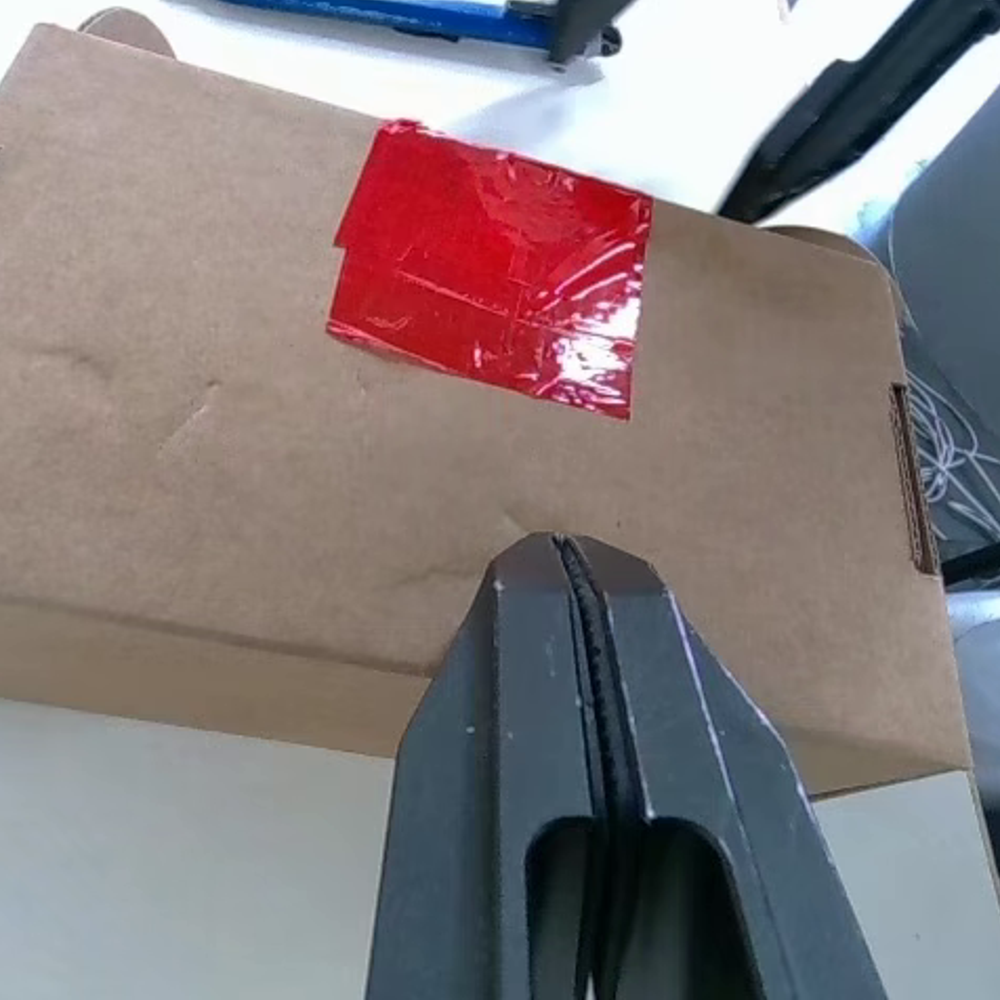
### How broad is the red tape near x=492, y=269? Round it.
2 in

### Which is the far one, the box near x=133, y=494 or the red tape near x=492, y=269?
the red tape

